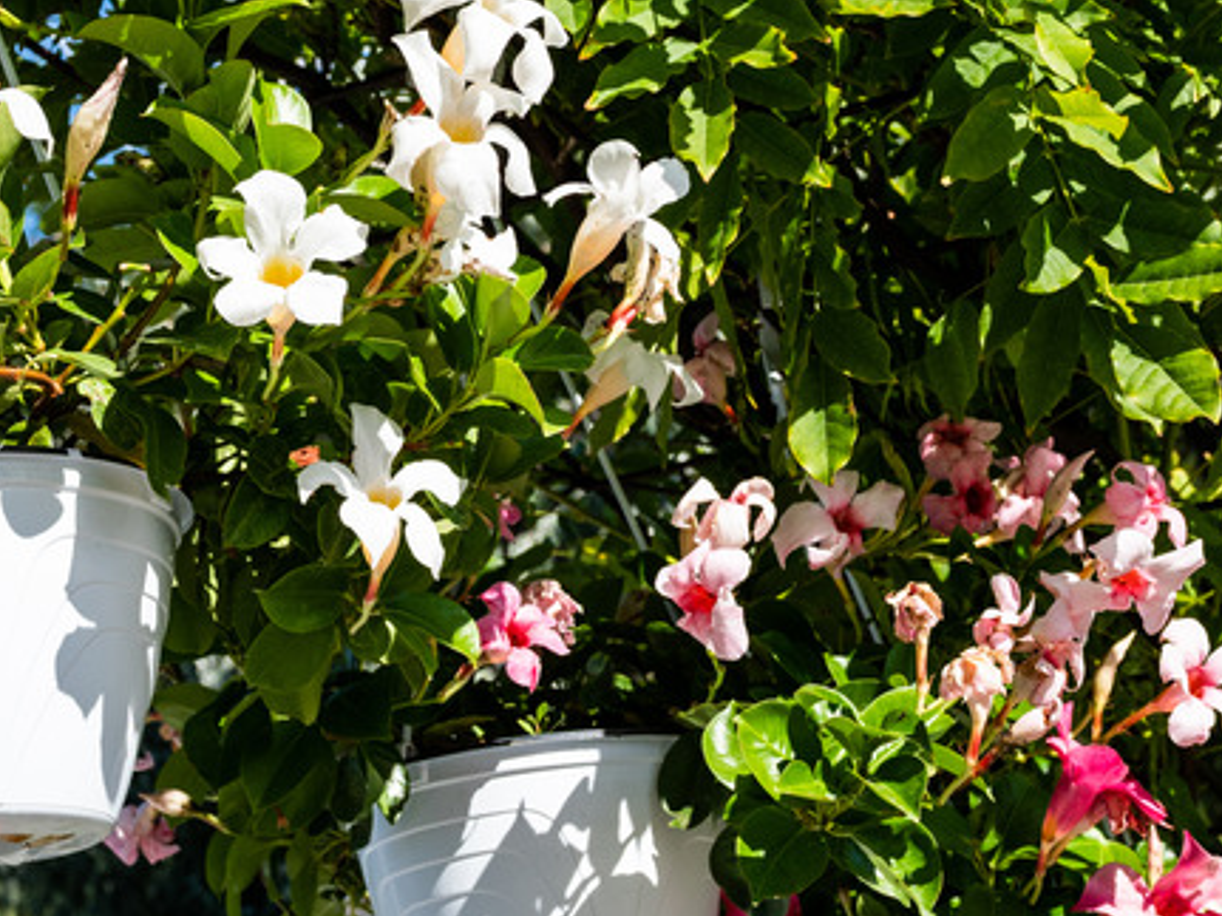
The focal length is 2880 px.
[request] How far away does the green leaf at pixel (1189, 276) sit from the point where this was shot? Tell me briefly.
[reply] Maybe 1.54 meters.
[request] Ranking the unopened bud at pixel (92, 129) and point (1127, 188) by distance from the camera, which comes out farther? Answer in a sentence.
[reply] The farther one is point (1127, 188).
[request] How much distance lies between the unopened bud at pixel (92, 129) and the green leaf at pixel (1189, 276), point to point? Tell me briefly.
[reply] Estimated: 0.59 meters.
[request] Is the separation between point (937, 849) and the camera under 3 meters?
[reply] Yes
